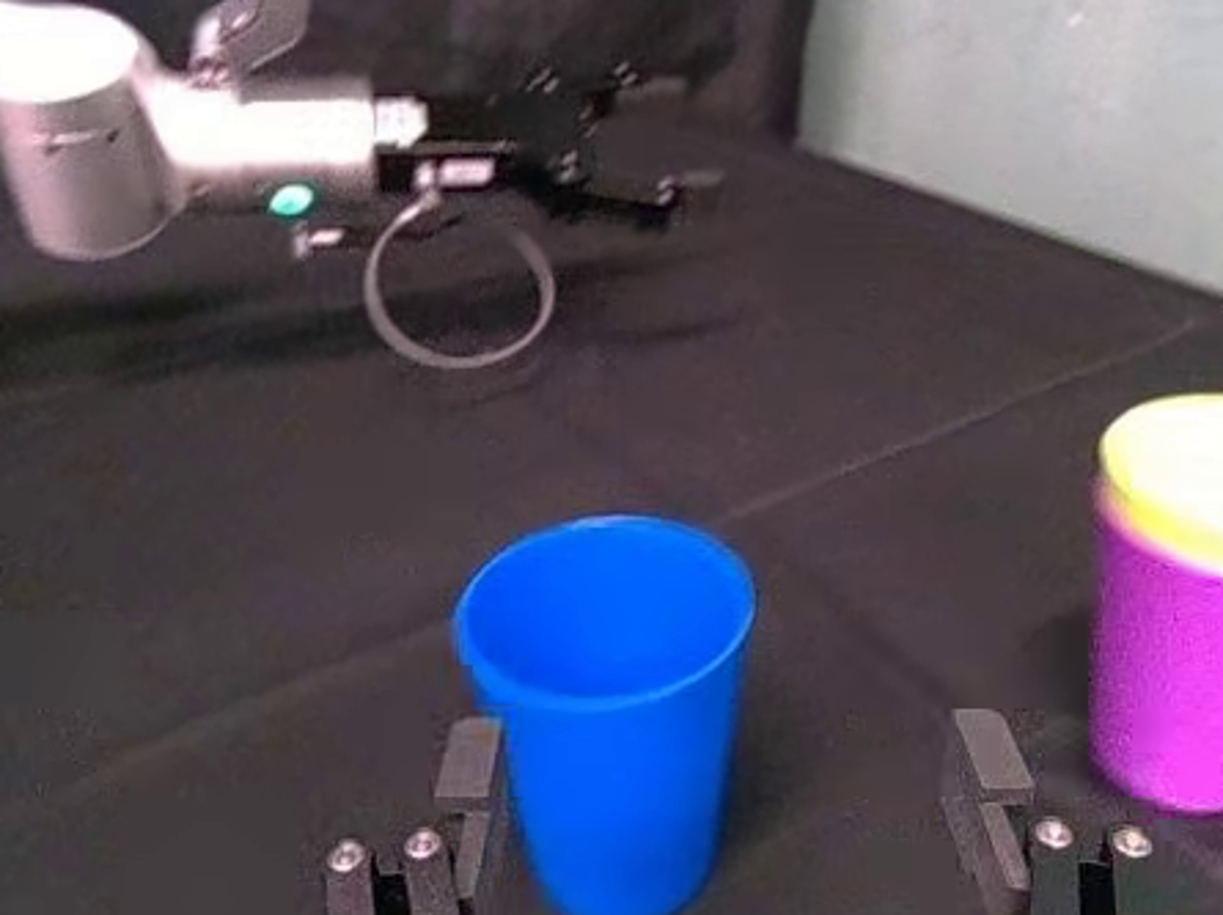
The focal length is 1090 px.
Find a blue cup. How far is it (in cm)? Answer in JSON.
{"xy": [606, 707], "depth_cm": 21.0}
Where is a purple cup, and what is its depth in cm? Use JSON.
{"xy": [1213, 663], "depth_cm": 24.7}
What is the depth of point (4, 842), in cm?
28.2
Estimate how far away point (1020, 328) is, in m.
0.542
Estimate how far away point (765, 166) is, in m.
0.796
